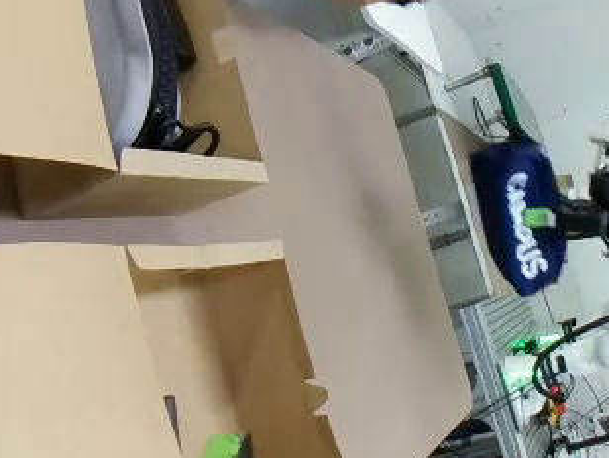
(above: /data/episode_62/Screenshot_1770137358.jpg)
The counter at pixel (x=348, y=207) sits 925 millimetres from the camera.
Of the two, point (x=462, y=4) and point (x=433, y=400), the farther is point (x=462, y=4).
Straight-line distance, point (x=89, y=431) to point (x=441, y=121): 1862 millimetres.
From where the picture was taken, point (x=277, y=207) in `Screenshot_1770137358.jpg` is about 749 millimetres away.
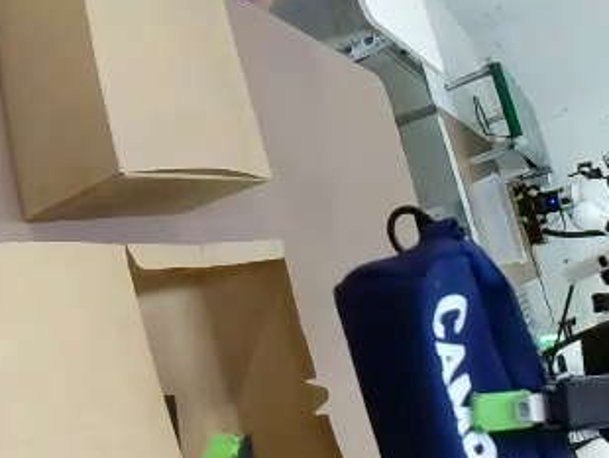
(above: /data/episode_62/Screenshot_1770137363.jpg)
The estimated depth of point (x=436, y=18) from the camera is 2241 millimetres.
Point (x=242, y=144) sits 515 millimetres from the camera.
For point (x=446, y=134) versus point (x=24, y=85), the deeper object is point (x=446, y=134).
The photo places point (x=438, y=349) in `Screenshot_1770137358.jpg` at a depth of 1082 millimetres.
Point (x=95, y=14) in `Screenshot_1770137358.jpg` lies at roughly 413 millimetres from the camera.
